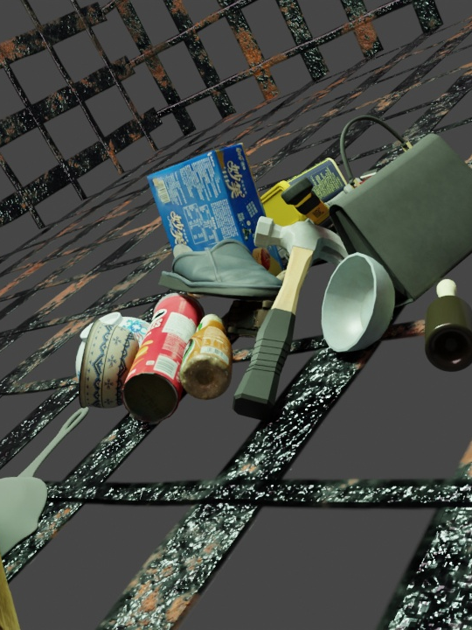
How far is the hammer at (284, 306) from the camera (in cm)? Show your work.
Edge pixels: (293, 223), (267, 415)
Real size parallel to the image plane ≈ 22.4 cm
Apparent size = √((293 − 267)² + (415 − 223)²) = 194 px
Focal length ≈ 800 px
Depth = focal length × real size / apparent size = 800 × 22.4 / 194 = 92.4 cm
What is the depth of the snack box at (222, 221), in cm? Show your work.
Edge pixels: (222, 147), (260, 300)
Real size parallel to the image plane ≈ 23.7 cm
Apparent size = √((260 − 222)² + (300 − 147)²) = 158 px
Depth = focal length × real size / apparent size = 800 × 23.7 / 158 = 120.0 cm
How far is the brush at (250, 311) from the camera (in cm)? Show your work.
Edge pixels: (281, 270), (238, 335)
Real size parallel to the image plane ≈ 11.1 cm
Apparent size = √((281 − 238)² + (335 − 270)²) = 78 px
Depth = focal length × real size / apparent size = 800 × 11.1 / 78 = 113.8 cm
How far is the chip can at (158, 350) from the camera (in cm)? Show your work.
Edge pixels: (192, 296), (140, 420)
Real size parallel to the image plane ≈ 17.2 cm
Apparent size = √((192 − 140)² + (420 − 296)²) = 134 px
Depth = focal length × real size / apparent size = 800 × 17.2 / 134 = 102.7 cm
